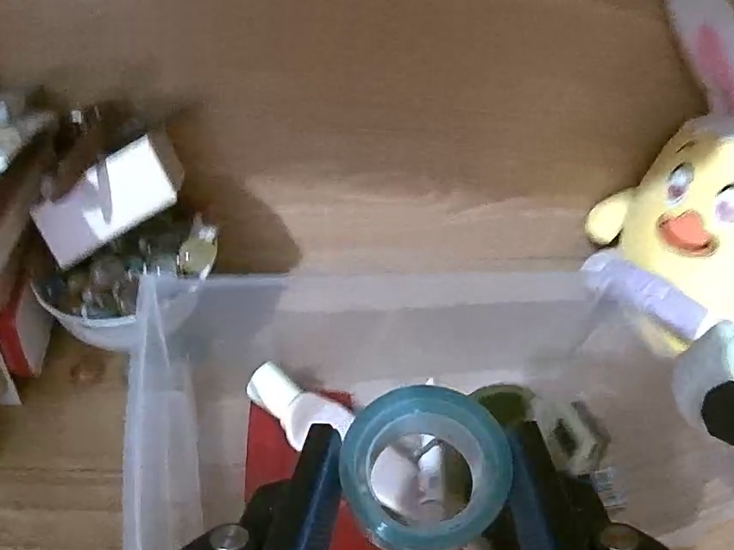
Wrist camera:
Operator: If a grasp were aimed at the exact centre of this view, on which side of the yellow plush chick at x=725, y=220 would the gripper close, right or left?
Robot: Left.
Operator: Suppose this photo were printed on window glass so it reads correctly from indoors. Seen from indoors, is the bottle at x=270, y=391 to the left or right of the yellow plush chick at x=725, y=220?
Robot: Left.
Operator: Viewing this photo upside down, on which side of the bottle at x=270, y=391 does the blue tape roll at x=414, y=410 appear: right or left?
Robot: Left.
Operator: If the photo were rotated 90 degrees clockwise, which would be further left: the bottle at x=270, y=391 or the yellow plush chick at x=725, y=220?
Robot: The bottle.
